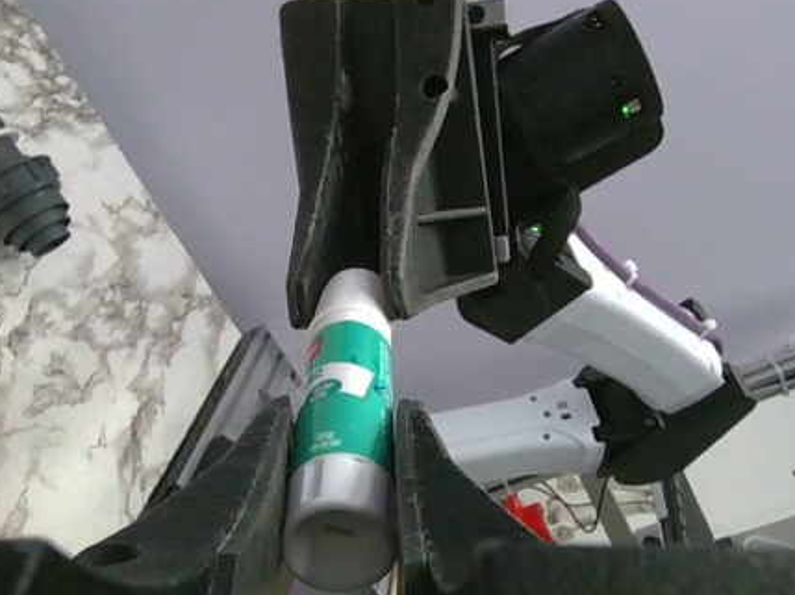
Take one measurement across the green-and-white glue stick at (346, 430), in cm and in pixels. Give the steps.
Real span: about 1.6 cm
Endpoints: (297, 430), (391, 430)
Apparent span = 391 - 297 = 94 px
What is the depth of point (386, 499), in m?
0.092
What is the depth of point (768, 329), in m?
0.816
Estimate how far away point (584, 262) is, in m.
0.409
